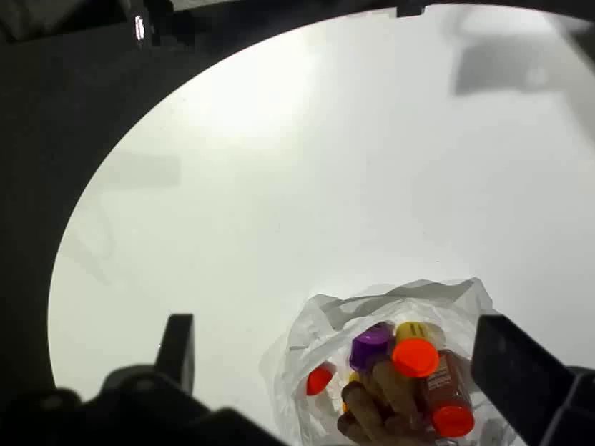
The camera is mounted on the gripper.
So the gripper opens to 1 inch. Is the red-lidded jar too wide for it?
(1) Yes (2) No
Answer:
(1) Yes
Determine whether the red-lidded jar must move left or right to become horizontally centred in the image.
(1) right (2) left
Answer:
(2) left
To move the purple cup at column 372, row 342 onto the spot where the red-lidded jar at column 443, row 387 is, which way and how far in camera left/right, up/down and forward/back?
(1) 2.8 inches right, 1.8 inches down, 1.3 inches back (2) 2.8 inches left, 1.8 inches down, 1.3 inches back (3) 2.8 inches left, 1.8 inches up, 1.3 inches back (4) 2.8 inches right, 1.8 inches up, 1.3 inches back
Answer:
(1) 2.8 inches right, 1.8 inches down, 1.3 inches back
